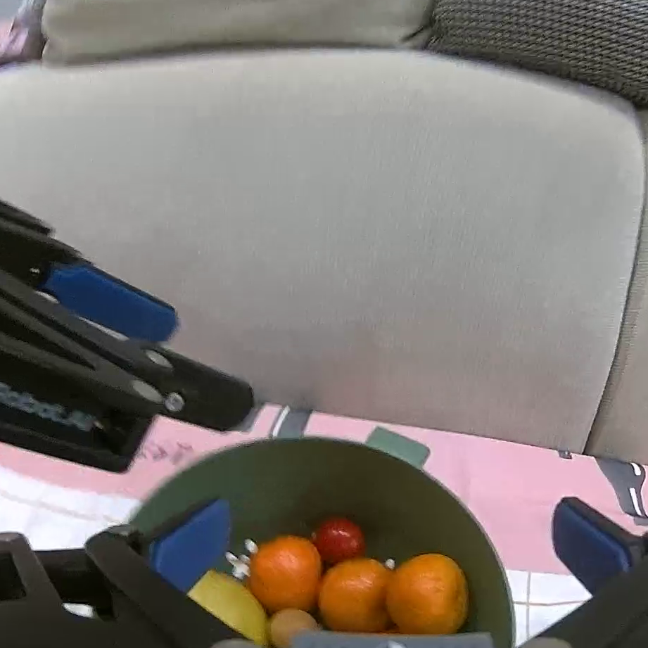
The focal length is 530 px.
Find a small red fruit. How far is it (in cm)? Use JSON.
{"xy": [339, 537], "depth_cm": 27.4}
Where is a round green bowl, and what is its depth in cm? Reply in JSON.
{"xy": [329, 473], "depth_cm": 27.7}
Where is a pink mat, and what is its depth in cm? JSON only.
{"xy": [512, 473], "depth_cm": 36.6}
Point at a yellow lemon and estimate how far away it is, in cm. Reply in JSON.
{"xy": [232, 602], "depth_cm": 22.4}
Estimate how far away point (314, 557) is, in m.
0.26
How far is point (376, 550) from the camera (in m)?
0.29
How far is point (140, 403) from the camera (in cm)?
9.4
